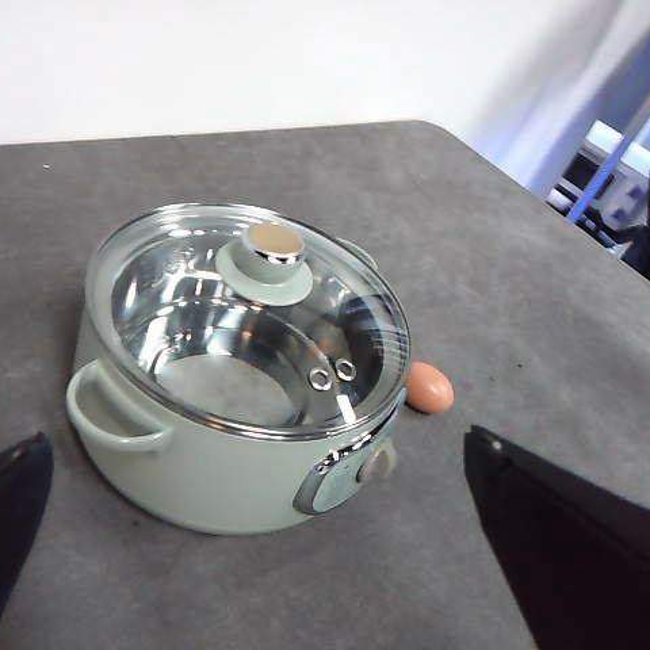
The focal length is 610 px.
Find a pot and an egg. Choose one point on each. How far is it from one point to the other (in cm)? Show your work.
Pot: pixel (236, 393), depth ≈ 54.1 cm
Egg: pixel (428, 386), depth ≈ 58.6 cm
Offset across the image ≈ 18.1 cm
Depth offset = 58.6 − 54.1 = 4.5 cm
Straight-line distance = √(offset across the image² + depth offset²) = √(18.1² + 4.5²) = 18.7 cm
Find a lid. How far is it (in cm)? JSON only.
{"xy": [259, 325], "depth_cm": 56.0}
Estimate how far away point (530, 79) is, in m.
1.285
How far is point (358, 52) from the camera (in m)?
0.973
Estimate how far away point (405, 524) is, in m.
0.504
